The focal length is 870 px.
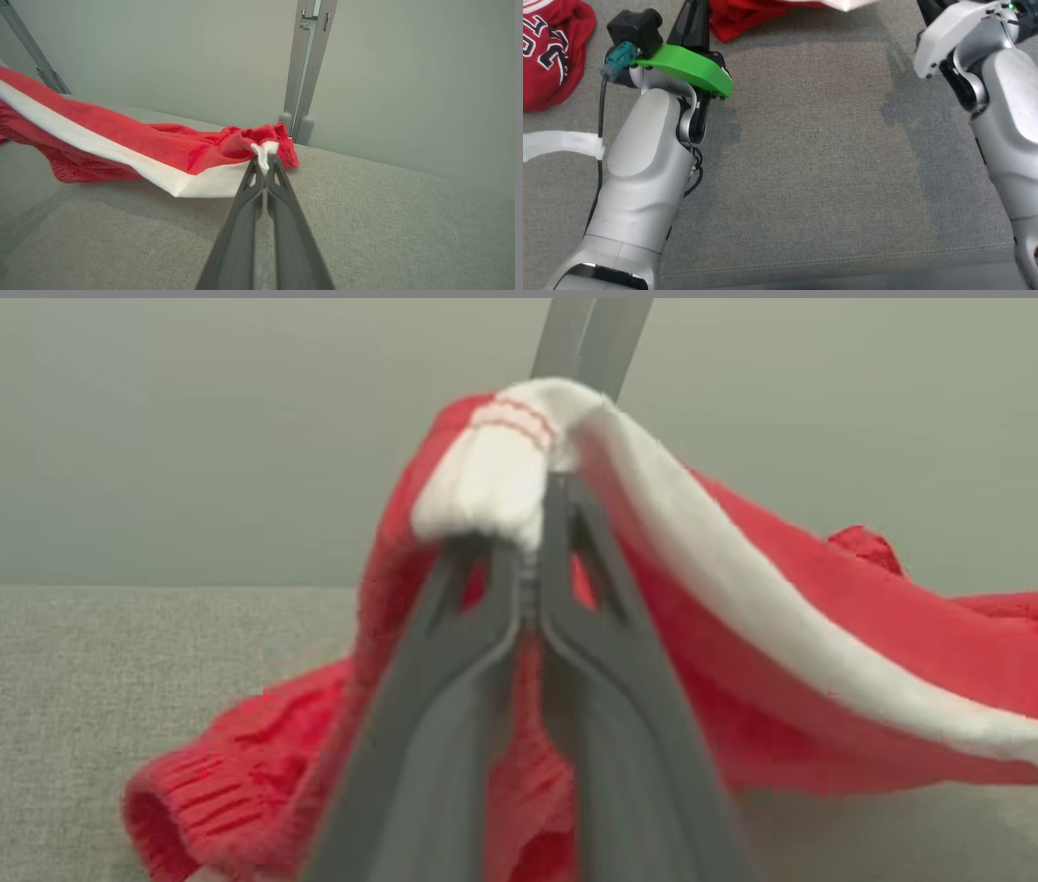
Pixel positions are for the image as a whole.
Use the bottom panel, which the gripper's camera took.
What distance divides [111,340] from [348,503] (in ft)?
0.635

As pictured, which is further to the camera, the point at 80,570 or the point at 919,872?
the point at 80,570

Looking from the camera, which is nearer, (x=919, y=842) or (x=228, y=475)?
(x=919, y=842)

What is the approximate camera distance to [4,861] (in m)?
0.217

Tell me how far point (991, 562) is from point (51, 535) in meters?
0.818

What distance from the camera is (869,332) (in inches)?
25.48

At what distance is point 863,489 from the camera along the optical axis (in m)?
0.749

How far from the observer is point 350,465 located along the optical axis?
59.6 cm

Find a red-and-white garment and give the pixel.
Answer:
[859,624]

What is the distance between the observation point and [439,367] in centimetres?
56.6

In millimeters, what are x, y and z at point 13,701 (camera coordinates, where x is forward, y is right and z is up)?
(257, -150, -33)

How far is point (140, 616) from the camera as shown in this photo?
30.4 centimetres

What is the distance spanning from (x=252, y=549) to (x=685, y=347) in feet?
1.140

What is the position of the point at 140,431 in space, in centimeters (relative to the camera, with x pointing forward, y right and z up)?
(53.7, -24.3, 10.1)

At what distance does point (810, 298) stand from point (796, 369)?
0.058m

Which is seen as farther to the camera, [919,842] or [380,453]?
[380,453]

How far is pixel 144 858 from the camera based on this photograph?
0.725 feet

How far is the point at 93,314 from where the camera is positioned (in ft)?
1.579
